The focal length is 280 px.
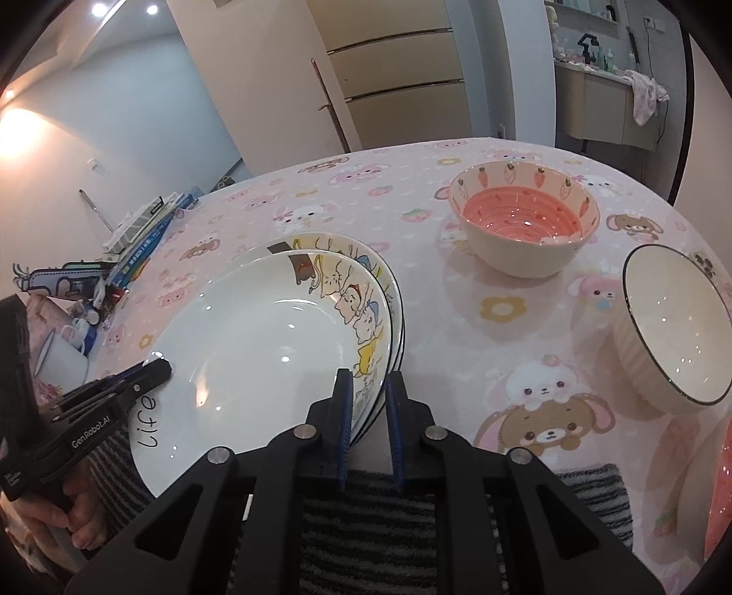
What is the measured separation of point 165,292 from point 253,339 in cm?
27.5

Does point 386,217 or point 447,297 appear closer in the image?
point 447,297

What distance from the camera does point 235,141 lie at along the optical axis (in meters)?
1.582

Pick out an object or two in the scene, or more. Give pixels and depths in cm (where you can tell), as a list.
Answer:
- white mug (59, 361)
- pink carrot-pattern bowl (521, 219): 22.9 cm
- white ribbed bowl (672, 329)

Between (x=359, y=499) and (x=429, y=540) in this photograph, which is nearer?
(x=429, y=540)

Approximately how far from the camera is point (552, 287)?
0.624 ft

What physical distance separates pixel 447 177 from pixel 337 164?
0.209 meters

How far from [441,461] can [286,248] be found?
0.195 meters

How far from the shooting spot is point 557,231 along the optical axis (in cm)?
20.3

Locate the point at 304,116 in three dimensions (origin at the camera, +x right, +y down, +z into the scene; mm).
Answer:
(-370, -1170, 1429)

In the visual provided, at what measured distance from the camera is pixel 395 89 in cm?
93.2

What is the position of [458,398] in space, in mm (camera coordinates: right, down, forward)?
(59, 59, 164)

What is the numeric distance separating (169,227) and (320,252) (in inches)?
21.49

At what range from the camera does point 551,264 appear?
0.162 m

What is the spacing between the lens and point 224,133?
2.863 m

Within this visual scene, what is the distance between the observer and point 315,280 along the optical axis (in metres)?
0.202

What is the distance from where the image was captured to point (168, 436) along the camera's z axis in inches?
5.90

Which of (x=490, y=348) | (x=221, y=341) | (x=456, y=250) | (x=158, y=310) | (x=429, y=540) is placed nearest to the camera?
(x=429, y=540)
